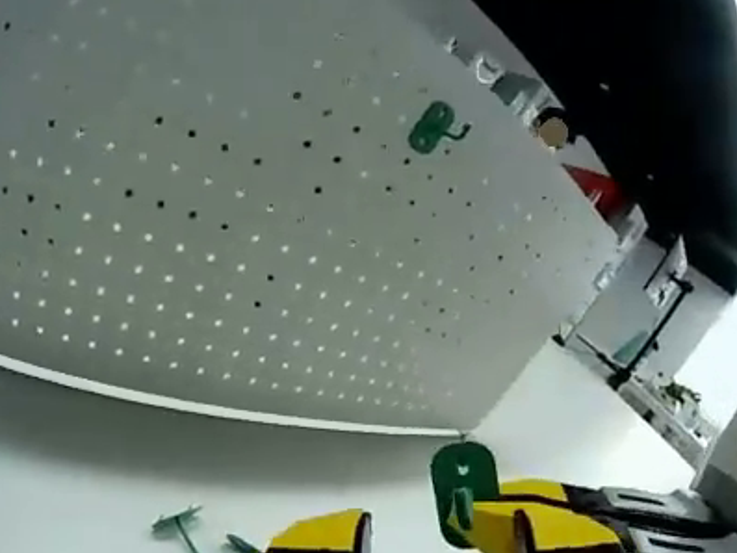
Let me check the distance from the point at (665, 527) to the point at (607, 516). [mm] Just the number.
28
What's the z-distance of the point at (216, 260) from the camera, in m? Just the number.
0.279
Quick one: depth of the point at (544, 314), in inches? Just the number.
18.6
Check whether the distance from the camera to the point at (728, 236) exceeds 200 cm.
Yep
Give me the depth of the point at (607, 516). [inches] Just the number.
4.4
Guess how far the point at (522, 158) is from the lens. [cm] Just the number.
33.4
